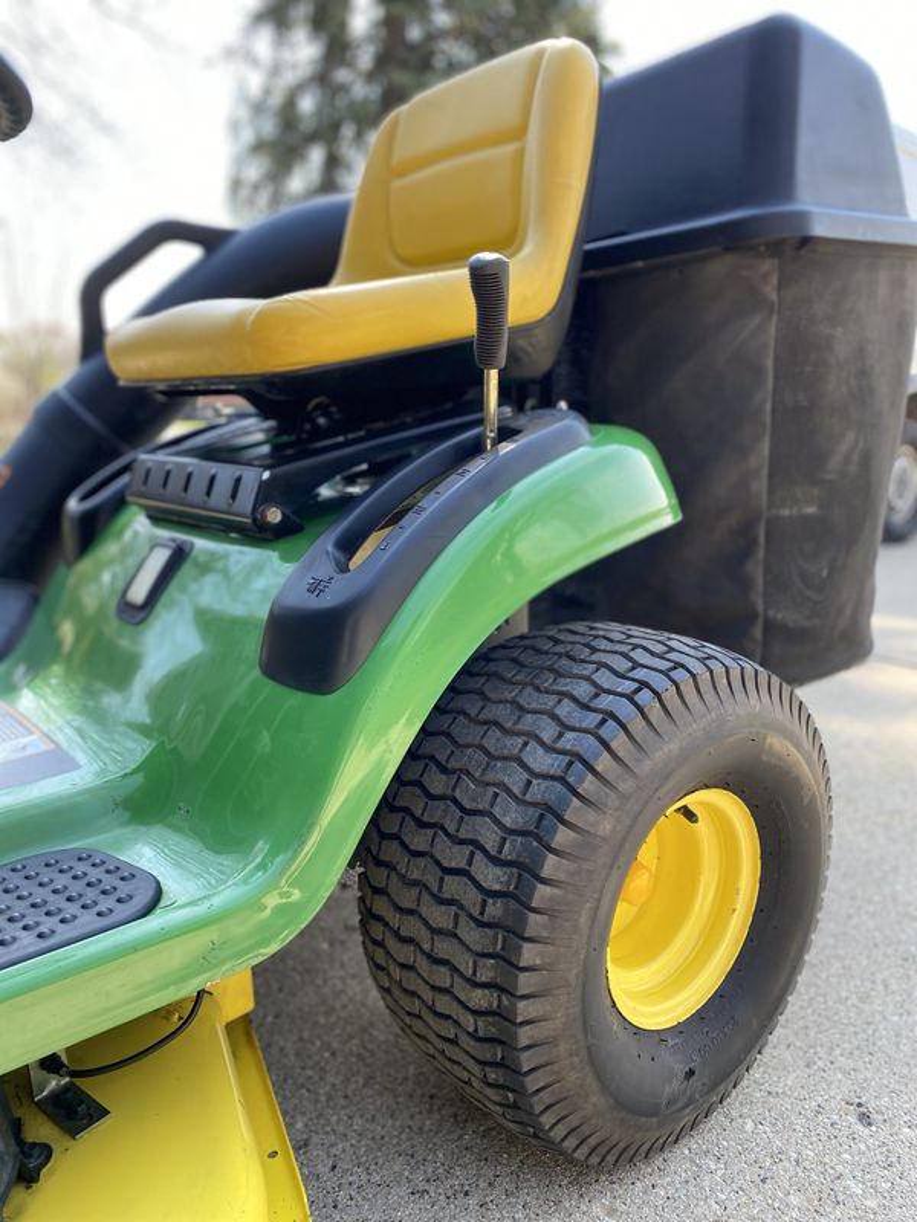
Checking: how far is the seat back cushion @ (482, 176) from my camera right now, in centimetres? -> The seat back cushion @ (482, 176) lies at roughly 164.9 cm from the camera.
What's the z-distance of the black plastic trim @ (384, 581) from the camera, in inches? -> Relative to the camera, the black plastic trim @ (384, 581) sits at a depth of 48.0 in.
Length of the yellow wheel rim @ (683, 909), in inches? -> The estimated length of the yellow wheel rim @ (683, 909) is 9.4 in.
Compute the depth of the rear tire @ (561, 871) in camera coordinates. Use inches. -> The distance from the camera to the rear tire @ (561, 871) is 47.0 in.
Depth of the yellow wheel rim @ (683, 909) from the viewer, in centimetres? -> From the viewpoint of this photo, the yellow wheel rim @ (683, 909) is 142.8 cm away.
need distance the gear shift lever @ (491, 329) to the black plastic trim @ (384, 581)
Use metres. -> Between the gear shift lever @ (491, 329) and the black plastic trim @ (384, 581), the distance is 0.232 m.
